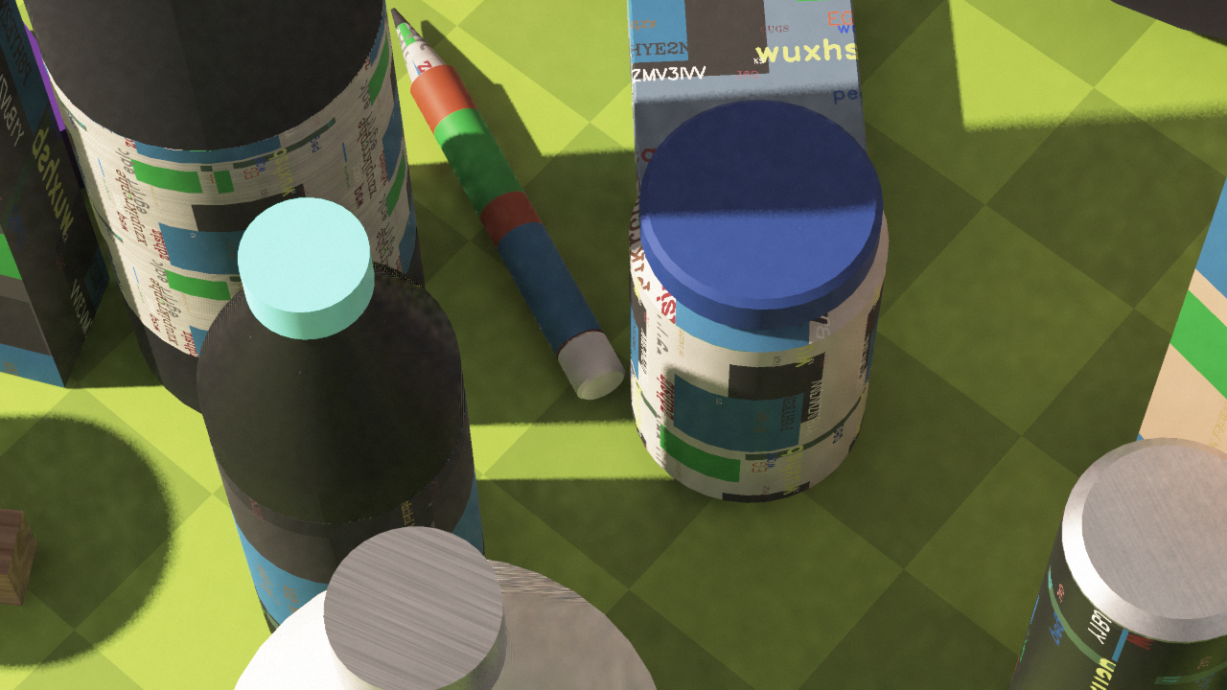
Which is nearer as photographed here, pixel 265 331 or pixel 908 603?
pixel 265 331

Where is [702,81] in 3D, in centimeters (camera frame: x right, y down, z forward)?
(2.7, -7.9, 86.4)

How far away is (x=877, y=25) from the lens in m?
0.905

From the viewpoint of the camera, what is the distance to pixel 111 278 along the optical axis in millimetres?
865

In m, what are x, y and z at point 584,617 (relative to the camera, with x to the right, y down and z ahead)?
(-0.006, 0.052, 0.548)

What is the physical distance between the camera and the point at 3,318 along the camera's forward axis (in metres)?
0.815

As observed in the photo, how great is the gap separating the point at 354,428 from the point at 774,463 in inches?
6.39

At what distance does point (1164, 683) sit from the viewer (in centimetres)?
69.1

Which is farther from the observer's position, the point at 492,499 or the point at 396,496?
the point at 492,499

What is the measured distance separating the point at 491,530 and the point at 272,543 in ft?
0.368

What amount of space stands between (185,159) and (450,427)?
9.3 centimetres

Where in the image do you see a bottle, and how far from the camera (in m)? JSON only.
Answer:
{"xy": [332, 403], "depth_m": 0.672}

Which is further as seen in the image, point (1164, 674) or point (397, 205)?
point (397, 205)

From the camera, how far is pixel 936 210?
87.3 centimetres

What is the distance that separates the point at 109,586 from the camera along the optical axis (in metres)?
0.818

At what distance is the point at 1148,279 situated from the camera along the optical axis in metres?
0.861

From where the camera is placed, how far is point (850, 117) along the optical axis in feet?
2.813

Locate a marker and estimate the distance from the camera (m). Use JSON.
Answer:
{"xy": [510, 219], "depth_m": 0.855}

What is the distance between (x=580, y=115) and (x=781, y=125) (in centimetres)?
15.3
